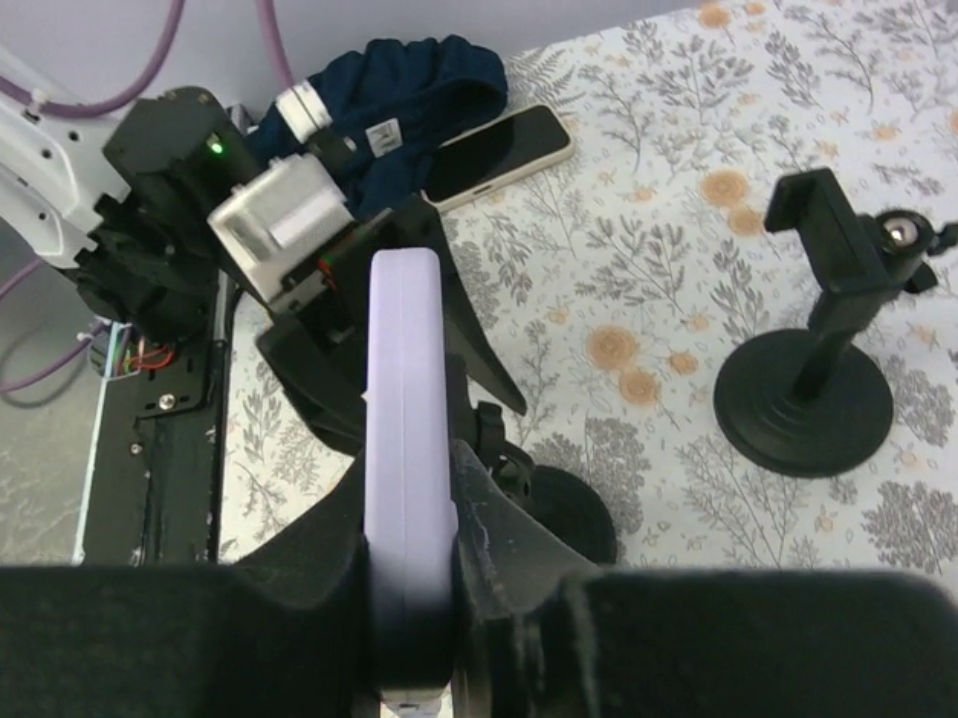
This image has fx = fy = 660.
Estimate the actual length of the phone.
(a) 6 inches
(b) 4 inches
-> (a) 6 inches
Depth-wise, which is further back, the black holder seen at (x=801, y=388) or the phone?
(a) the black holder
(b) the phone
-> (b) the phone
